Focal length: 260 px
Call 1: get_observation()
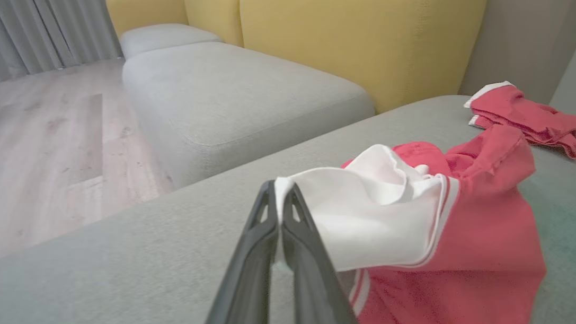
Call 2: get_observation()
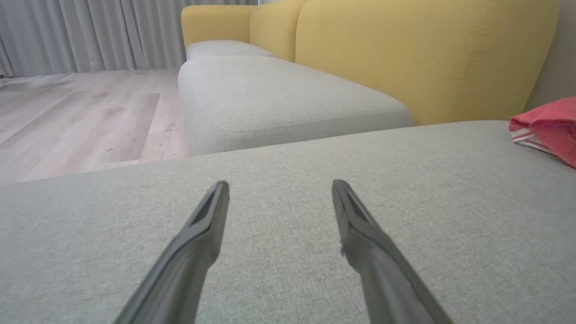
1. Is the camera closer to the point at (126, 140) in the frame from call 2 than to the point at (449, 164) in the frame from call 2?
no
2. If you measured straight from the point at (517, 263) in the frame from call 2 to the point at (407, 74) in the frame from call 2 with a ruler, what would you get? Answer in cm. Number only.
69.2
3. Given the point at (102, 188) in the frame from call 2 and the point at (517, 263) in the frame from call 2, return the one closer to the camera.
point at (517, 263) in the frame from call 2
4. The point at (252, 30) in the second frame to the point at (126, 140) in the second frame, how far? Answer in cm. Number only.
159.9
